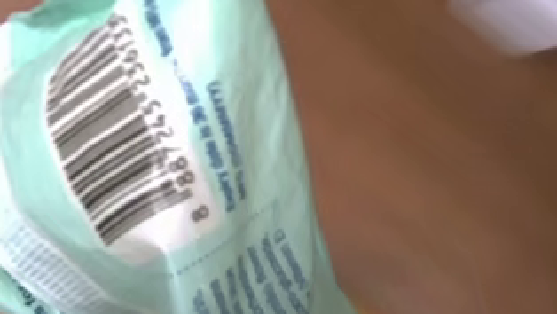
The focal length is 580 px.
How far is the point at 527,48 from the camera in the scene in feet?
1.651

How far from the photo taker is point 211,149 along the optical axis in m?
0.077

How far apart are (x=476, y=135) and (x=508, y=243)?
0.101 m

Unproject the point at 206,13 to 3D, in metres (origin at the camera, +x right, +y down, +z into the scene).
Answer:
(-0.010, -0.019, 0.076)

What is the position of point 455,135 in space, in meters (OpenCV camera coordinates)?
(0.147, -0.017, 0.493)

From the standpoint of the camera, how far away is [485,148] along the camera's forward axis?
0.504 m

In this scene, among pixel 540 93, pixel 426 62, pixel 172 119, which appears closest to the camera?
pixel 172 119

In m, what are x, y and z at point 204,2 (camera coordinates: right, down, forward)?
(-0.010, -0.020, 0.076)

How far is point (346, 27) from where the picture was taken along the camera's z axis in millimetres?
454

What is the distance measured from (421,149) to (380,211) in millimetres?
63

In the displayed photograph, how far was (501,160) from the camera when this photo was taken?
1.675 ft

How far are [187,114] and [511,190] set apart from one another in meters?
0.491

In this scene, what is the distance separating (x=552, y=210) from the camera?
53.3cm

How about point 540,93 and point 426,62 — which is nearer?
point 426,62

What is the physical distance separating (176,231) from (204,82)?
0.020m

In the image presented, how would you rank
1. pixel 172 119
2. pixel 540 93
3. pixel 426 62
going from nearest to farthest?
pixel 172 119 → pixel 426 62 → pixel 540 93

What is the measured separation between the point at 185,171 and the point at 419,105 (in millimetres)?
425

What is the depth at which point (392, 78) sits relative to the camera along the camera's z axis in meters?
0.469

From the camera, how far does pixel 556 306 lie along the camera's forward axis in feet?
1.755

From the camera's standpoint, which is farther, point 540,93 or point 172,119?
point 540,93

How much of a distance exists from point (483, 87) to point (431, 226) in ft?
0.416

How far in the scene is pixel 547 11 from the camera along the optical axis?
449mm
